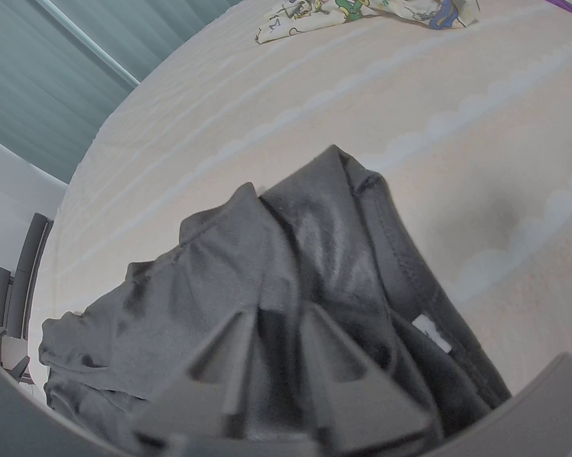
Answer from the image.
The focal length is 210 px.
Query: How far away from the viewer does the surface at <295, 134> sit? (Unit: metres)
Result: Roughly 0.144 m
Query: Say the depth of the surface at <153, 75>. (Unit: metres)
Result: Roughly 0.679 m
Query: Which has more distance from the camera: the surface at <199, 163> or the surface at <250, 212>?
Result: The surface at <199, 163>
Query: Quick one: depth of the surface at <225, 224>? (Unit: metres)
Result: Roughly 0.152 m
